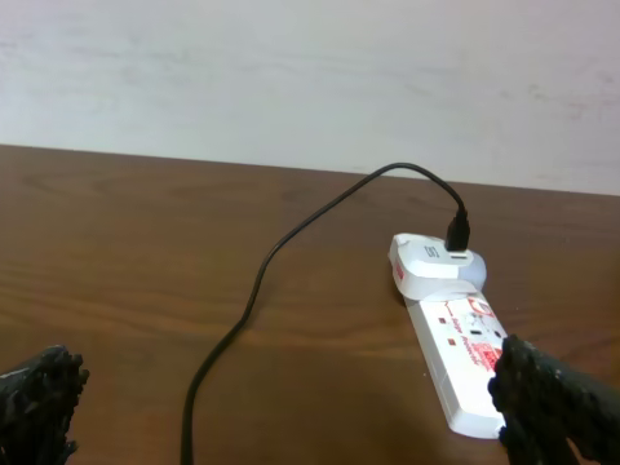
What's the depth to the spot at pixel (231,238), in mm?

Approx. 440 mm

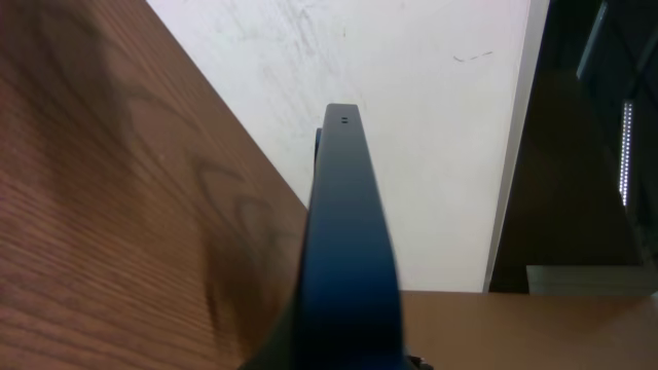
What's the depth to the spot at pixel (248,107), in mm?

Approx. 448 mm

